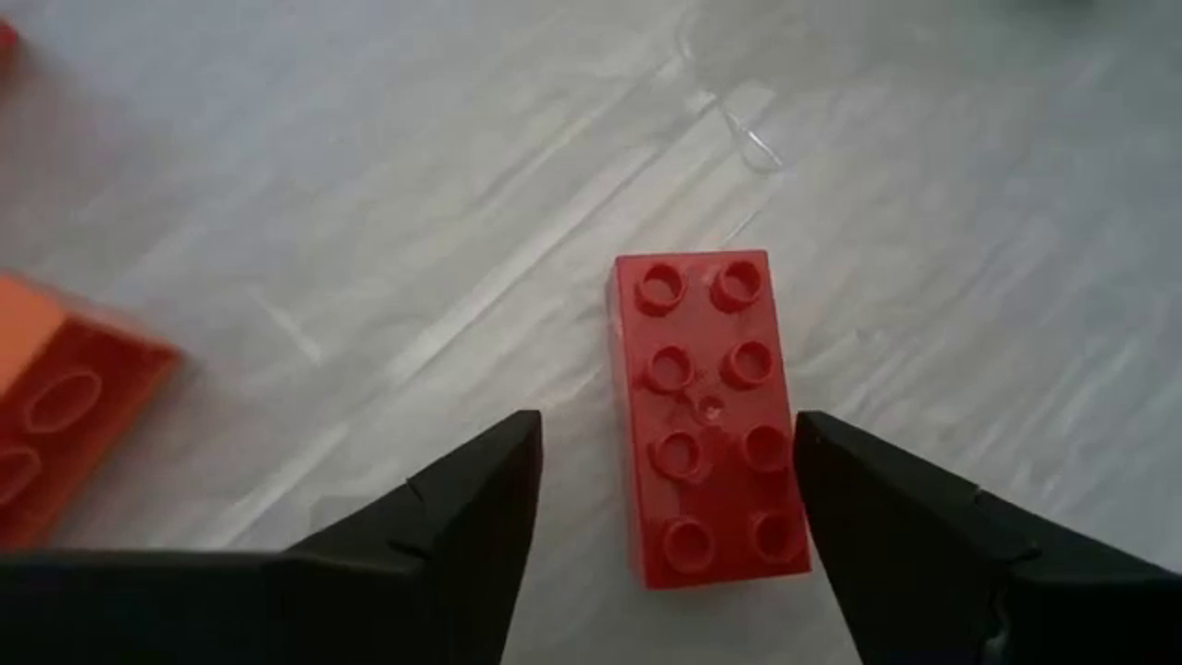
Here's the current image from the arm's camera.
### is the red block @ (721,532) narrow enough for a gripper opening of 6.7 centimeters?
yes

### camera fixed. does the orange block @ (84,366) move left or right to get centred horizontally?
right

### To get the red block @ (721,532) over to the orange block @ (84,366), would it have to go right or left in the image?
left

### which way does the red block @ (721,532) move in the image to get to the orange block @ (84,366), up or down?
up

